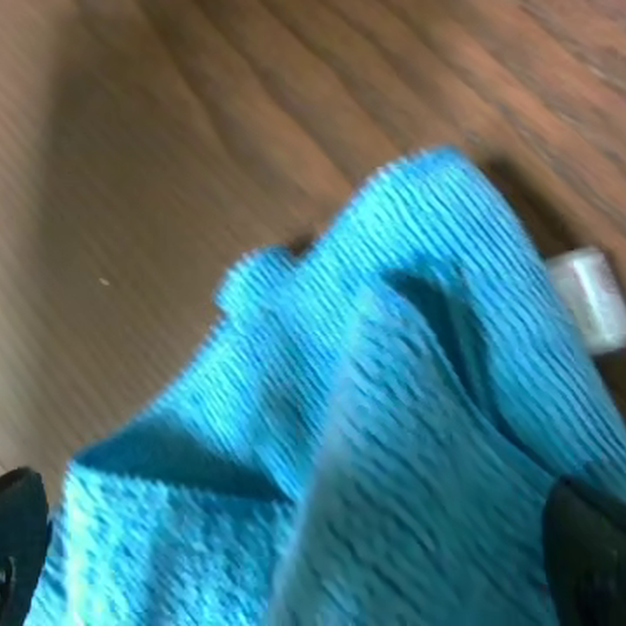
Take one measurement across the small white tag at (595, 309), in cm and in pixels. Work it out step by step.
Actual size ≈ 2.4 cm
Endpoints: (571, 252), (614, 351)
Size in the image = √((614 − 571)² + (351 − 252)²) = 108 px
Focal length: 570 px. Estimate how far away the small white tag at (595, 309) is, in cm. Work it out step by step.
Distance from the camera = focal length × actual size / size in the image = 570 × 2.4 / 108 = 12.7 cm
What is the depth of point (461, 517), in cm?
9.6
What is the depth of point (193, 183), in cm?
16.5
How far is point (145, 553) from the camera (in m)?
0.12
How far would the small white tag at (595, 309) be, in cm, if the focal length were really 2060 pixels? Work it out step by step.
Distance from the camera = focal length × actual size / size in the image = 2060 × 2.4 / 108 = 45.8 cm
